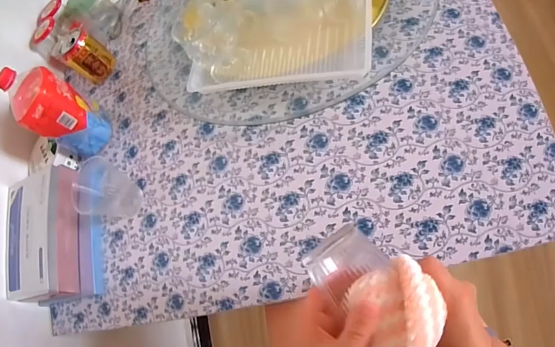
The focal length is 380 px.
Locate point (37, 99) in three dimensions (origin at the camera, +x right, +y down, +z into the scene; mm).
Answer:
(-338, -116, 454)

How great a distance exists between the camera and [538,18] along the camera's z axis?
1.131m

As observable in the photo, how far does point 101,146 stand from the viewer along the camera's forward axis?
1.933 feet

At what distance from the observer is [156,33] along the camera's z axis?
2.122 ft

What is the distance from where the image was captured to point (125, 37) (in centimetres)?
68.6

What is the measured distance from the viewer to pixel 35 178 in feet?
1.693

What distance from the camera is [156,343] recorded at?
82.1 centimetres

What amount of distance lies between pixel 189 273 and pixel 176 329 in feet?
1.801

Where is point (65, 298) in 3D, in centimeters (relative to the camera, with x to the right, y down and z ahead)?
(-36.4, 18.7, 54.8)

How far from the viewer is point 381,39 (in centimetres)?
49.6

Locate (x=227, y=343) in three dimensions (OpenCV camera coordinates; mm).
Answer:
(-151, 463, 990)

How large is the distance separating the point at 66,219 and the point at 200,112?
264mm

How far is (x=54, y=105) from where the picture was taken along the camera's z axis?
0.474m

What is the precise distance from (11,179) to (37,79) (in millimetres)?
209

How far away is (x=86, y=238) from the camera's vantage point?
53.6 centimetres

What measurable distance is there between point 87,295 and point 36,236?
0.404 ft
